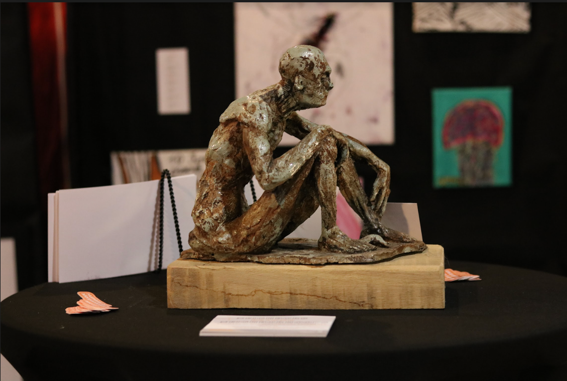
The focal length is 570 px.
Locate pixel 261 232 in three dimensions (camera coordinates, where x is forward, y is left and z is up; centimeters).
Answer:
(226, 9, -16)

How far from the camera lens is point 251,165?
2.31 m

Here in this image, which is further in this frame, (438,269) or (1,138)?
(1,138)

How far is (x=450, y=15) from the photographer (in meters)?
4.02

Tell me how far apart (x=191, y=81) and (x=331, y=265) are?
7.84 ft

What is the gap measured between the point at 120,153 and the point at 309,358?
117 inches

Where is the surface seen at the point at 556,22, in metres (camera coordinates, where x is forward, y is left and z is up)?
(4.02, -1.91, 1.18)

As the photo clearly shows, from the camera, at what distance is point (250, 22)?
4.04 metres

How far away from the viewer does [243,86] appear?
410cm

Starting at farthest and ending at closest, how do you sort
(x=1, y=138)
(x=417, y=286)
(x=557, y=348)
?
(x=1, y=138)
(x=417, y=286)
(x=557, y=348)

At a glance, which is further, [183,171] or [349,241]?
[183,171]

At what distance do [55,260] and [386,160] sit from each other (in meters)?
2.40

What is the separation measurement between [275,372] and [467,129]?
9.99 ft

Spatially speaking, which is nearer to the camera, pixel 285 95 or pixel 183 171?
pixel 285 95

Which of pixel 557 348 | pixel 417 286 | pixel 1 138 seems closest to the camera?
pixel 557 348

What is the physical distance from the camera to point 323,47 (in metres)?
4.07

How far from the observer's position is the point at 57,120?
4238 millimetres

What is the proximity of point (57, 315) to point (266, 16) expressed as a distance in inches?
106

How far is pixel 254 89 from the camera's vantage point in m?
4.05

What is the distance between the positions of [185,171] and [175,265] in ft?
6.59

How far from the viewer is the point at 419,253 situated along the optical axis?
2.35 m

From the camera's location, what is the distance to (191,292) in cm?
219

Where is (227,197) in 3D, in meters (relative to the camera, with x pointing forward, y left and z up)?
(2.37, 0.23, -0.03)
